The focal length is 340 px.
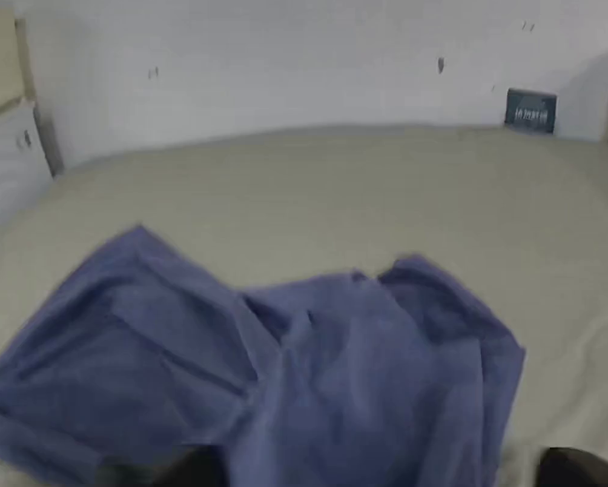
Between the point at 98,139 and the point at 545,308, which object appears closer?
the point at 545,308

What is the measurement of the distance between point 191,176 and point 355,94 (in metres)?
0.55

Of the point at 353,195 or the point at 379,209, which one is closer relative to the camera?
the point at 379,209

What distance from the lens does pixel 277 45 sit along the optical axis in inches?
39.64

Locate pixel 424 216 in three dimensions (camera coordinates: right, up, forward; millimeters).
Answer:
(186, 45, 517)

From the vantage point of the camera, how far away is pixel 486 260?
0.39 m

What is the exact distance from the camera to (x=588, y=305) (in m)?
0.28

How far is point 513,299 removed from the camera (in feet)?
1.05

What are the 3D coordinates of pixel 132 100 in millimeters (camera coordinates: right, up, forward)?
(-684, 560, 1200)

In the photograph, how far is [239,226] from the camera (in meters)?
0.58

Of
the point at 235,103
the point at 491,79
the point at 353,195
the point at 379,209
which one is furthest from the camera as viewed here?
the point at 235,103

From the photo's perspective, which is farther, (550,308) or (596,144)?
(596,144)

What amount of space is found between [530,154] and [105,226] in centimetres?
106.5

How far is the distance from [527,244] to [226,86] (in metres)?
1.06

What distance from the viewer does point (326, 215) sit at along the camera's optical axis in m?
0.57

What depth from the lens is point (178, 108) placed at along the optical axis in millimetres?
1185

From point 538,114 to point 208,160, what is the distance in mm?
1039

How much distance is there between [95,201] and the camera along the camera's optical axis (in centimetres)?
92.2

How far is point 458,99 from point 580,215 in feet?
2.08

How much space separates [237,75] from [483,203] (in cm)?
91.3

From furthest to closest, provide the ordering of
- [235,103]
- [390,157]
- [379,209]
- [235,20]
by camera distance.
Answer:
[235,103] → [235,20] → [390,157] → [379,209]

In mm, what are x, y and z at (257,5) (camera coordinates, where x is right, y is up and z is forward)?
(-190, 759, 956)

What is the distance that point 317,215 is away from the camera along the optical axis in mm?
572
